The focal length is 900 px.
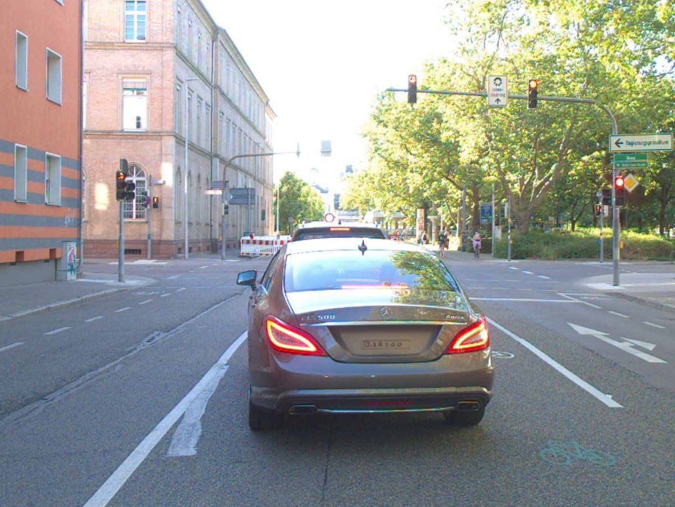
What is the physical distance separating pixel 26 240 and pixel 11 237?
102 cm

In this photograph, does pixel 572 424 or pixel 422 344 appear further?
pixel 572 424

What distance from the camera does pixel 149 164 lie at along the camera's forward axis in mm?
44918

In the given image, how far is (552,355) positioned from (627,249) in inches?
1535

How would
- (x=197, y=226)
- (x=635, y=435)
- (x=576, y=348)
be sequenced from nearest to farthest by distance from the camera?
(x=635, y=435) → (x=576, y=348) → (x=197, y=226)

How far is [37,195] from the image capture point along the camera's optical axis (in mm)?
24169

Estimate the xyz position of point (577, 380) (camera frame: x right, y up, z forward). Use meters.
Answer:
(2.51, -1.27, 9.35)

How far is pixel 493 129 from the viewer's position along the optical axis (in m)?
54.2

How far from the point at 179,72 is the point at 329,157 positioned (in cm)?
886

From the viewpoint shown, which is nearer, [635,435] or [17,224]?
[635,435]

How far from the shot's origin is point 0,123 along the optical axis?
850 inches

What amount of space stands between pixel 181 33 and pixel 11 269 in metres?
26.8

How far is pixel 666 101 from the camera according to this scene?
4783 cm

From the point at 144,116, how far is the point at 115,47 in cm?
347

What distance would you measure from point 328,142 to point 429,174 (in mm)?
21619

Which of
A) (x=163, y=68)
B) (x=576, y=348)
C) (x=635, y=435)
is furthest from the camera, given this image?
(x=163, y=68)

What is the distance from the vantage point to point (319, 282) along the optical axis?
21.8 feet

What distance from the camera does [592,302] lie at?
20.6 m

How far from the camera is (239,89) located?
6913cm

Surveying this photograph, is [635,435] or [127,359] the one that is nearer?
[635,435]

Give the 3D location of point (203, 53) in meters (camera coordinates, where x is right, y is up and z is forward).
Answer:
(-7.92, 11.34, 53.43)

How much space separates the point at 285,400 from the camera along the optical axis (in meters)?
6.09

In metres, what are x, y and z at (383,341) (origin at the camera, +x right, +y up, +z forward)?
(0.32, -0.57, 6.16)
